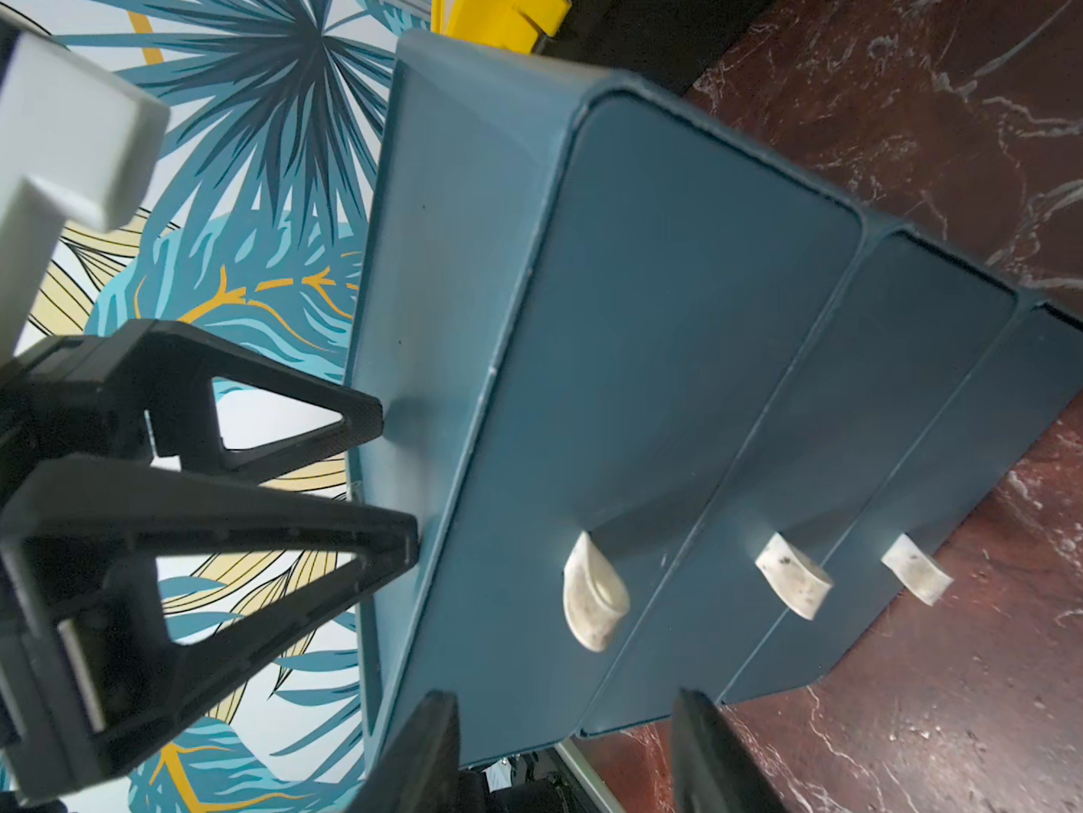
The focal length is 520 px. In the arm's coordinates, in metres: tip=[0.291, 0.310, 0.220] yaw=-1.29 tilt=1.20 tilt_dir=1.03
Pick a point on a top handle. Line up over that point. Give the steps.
Top handle: pixel (596, 595)
Where the gripper would land: (1046, 653)
Gap right in the picture ≈ -0.016 m
Gap up in the picture ≈ 0.019 m
Picture right, in the arm's axes = (cos(yaw), sin(yaw)) = (cos(-1.29), sin(-1.29)) = (0.277, -0.961)
Picture up, in the arm's axes = (-sin(yaw), cos(yaw)) = (0.961, 0.277)
Move = gap right × picture right + gap up × picture up = -0.016 × (0.277, -0.961) + 0.019 × (0.961, 0.277) = (0.014, 0.021) m
New position = tip + move = (0.291, 0.310) + (0.014, 0.021) = (0.305, 0.331) m
Distance to move = √(0.014² + 0.021²) = 0.025 m
Lined up before the move (within 0.02 m)? 0.025 ≥ 0.02, so no
